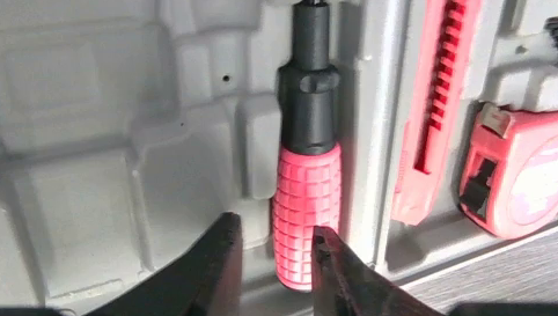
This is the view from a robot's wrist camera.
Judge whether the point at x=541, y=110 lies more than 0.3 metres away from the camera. No.
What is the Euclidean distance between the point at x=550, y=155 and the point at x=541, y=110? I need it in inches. Approximately 0.8 inches.
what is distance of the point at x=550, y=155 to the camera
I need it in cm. Approximately 19.7 centimetres.
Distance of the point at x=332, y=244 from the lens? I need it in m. Approximately 0.118 metres.
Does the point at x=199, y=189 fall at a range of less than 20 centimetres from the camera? Yes.
